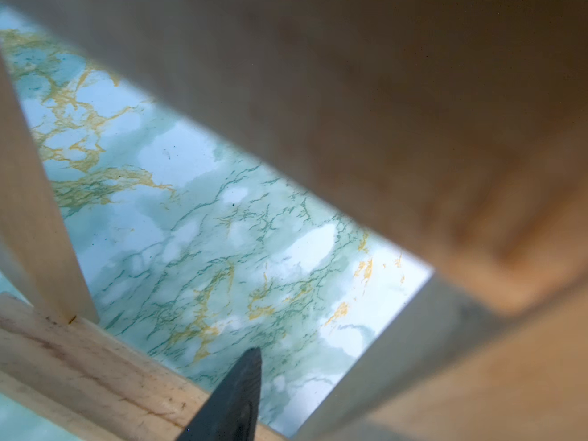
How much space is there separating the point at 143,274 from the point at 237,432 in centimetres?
15.3

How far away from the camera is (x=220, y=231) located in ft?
0.72

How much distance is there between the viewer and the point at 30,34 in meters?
0.24

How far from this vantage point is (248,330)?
0.692 ft

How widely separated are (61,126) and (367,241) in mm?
228

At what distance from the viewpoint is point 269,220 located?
0.730 ft

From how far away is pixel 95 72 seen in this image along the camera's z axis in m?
0.23

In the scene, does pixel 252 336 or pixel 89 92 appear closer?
pixel 252 336

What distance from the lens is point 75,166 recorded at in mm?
223

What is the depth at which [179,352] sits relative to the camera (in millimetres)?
208

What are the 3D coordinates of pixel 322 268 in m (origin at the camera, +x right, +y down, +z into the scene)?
(0.022, 0.032, 0.219)

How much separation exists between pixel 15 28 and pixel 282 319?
0.27 metres

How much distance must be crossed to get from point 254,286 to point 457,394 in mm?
176

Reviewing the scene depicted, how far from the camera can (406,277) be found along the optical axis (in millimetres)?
219

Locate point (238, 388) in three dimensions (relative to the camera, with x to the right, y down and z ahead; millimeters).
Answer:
(-13, 39, 82)

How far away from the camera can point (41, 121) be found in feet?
0.74

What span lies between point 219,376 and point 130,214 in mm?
116

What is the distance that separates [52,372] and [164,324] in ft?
0.18

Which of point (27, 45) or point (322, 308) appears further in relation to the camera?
point (27, 45)

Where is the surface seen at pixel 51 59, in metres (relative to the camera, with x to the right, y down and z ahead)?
(-0.173, -0.110, 0.235)
